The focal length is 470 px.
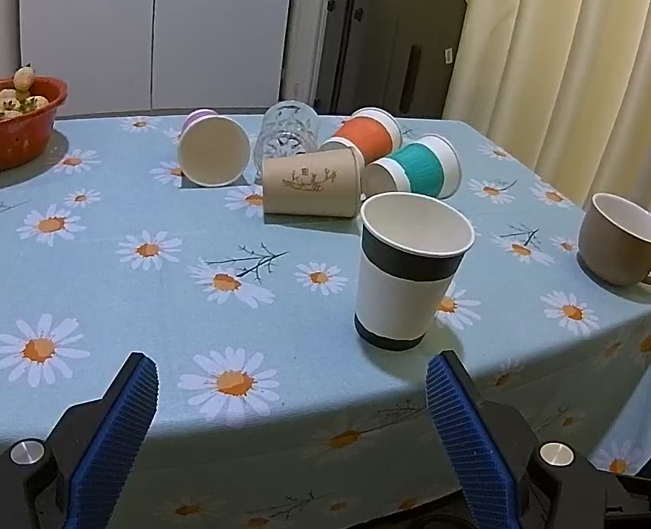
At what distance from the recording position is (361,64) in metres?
1.32

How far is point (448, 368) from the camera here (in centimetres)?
11.2

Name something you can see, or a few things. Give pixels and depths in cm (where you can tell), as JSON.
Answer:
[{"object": "table", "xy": [110, 295], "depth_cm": 32.5}, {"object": "red bowl", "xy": [1, 129], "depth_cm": 38.9}, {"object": "glass", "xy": [287, 133]}, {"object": "tan cup", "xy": [312, 186], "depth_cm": 42.2}, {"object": "black-banded paper cup", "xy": [412, 270], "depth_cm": 27.8}, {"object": "teal cup", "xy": [413, 177], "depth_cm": 46.2}]

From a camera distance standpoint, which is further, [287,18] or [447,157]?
[287,18]

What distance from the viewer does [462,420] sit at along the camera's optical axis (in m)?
0.10

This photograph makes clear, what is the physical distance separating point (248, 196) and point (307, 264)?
122mm

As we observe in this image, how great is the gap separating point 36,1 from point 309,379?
170.3 cm

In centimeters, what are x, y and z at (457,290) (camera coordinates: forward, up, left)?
(40.0, -2.3, -11.5)

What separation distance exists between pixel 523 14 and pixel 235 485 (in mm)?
1326

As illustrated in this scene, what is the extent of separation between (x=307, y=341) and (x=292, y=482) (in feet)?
0.36

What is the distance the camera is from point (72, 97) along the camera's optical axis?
151.9cm

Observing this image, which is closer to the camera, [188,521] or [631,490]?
[631,490]

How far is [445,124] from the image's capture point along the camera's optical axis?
780 millimetres

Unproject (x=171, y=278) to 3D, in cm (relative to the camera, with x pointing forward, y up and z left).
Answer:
(35.2, -1.2, 11.9)

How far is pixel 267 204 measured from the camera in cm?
43.1

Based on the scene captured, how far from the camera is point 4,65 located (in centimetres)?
123.8

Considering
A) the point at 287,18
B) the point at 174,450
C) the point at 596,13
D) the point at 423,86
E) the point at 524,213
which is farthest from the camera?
the point at 287,18

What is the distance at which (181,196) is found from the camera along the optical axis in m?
0.45
